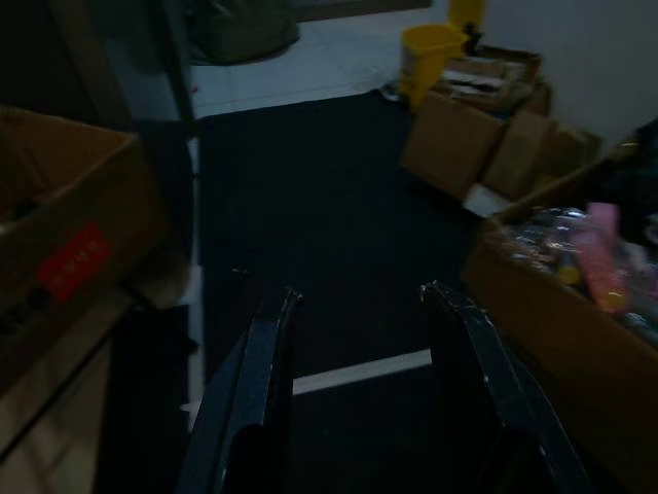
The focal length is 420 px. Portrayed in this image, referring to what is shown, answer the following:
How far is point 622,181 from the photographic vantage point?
2.618 ft

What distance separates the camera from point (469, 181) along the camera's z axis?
1.154 m

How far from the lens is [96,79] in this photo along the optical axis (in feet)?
2.579

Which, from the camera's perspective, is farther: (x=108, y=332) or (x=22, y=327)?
(x=108, y=332)

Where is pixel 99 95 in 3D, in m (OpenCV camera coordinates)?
(-0.447, -0.290, 0.809)

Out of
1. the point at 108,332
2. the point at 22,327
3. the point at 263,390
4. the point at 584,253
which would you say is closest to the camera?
the point at 263,390

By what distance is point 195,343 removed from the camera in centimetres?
96.9

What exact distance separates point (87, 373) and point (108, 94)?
1.938 ft

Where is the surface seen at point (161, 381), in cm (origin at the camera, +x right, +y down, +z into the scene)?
(-36.6, 29.1, 90.7)

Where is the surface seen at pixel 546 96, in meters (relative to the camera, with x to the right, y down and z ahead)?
(0.588, -0.411, 1.154)

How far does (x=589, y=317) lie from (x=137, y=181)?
70.7 centimetres

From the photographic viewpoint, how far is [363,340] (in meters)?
0.963

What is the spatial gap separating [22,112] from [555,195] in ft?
3.064

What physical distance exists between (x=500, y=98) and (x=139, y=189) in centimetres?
90.4

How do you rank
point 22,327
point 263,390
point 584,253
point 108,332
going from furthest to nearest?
point 108,332 → point 584,253 → point 22,327 → point 263,390

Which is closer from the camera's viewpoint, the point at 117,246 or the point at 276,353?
the point at 276,353

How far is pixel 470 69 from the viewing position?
1.123 m

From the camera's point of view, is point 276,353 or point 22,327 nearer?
point 276,353

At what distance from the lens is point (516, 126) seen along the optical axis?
104.5 cm

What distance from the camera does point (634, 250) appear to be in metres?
0.692

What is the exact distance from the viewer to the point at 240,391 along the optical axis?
0.234ft

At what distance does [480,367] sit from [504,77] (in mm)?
1171

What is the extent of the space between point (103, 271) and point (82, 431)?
1.497 ft
